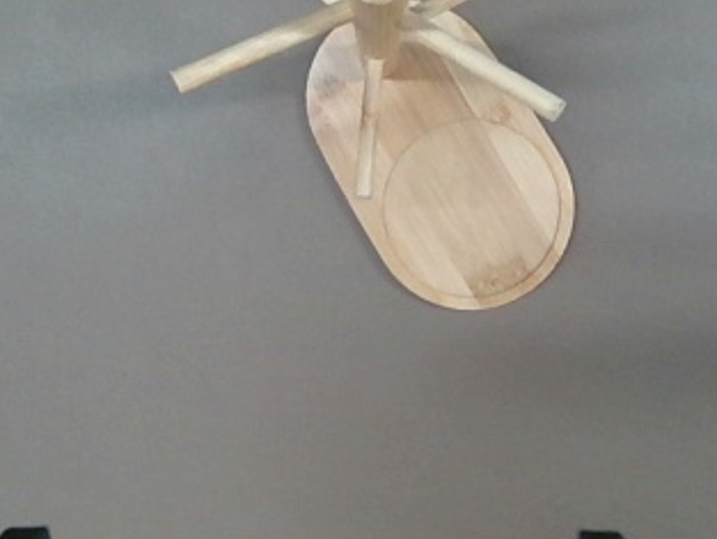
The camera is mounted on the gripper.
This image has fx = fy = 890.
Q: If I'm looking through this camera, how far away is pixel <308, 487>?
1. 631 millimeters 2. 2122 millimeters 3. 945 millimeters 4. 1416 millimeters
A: 1
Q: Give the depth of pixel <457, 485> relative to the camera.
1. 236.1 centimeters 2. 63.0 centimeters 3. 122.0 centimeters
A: 2
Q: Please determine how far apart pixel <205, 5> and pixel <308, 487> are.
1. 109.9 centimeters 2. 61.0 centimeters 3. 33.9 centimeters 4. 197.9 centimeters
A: 3
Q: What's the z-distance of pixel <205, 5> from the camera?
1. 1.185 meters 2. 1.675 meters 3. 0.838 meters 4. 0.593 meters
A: 4
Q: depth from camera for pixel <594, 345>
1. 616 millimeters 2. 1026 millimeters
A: 1
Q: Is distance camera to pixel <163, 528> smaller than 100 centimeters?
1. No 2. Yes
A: 2
